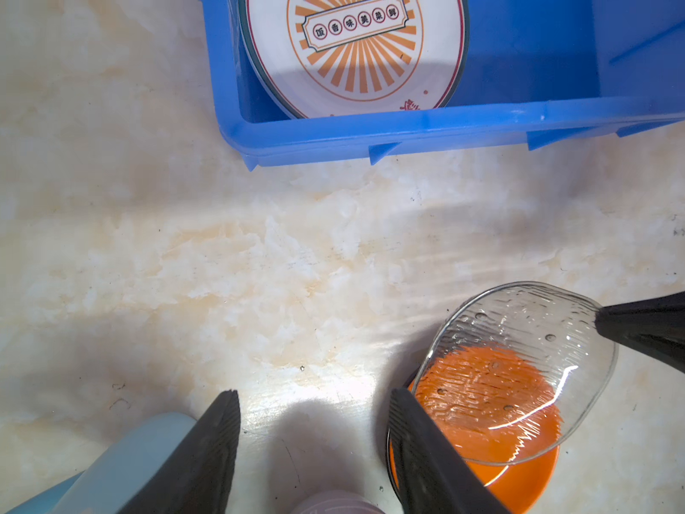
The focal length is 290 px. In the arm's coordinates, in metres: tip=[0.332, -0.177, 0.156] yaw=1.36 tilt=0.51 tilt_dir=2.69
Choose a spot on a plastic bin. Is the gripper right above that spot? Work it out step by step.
Plastic bin: pixel (577, 68)
Where the gripper would land: (284, 317)
Offset right in the picture: about 0.283 m
Offset up in the picture: about 0.214 m
Picture right, in the arm's axes = (cos(yaw), sin(yaw)) = (cos(1.36), sin(1.36)) = (0.209, 0.978)
Picture up, in the arm's axes = (-sin(yaw), cos(yaw)) = (-0.978, 0.209)
Move = offset right * picture right + offset up * picture up = 0.283 * (0.209, 0.978) + 0.214 * (-0.978, 0.209) = (-0.150, 0.321) m
Target = tip + move = (0.332, -0.177) + (-0.150, 0.321) = (0.182, 0.144) m
Length of the move = sqrt((-0.150)^2 + 0.321^2) = 0.354 m
Lined up (within 0.02 m)? 0.354 >= 0.02, so no
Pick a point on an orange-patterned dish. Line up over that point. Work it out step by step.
Orange-patterned dish: pixel (340, 56)
Where the gripper would land: (284, 317)
Offset right in the picture: about 0.043 m
Offset up in the picture: about 0.194 m
Picture right, in the arm's axes = (cos(yaw), sin(yaw)) = (cos(1.36), sin(1.36)) = (0.209, 0.978)
Picture up, in the arm's axes = (-sin(yaw), cos(yaw)) = (-0.978, 0.209)
Move = offset right * picture right + offset up * picture up = 0.043 * (0.209, 0.978) + 0.194 * (-0.978, 0.209) = (-0.181, 0.083) m
Target = tip + move = (0.332, -0.177) + (-0.181, 0.083) = (0.151, -0.094) m
Length of the move = sqrt((-0.181)^2 + 0.083^2) = 0.199 m
Already lined up (within 0.02 m)? 0.199 >= 0.02, so no
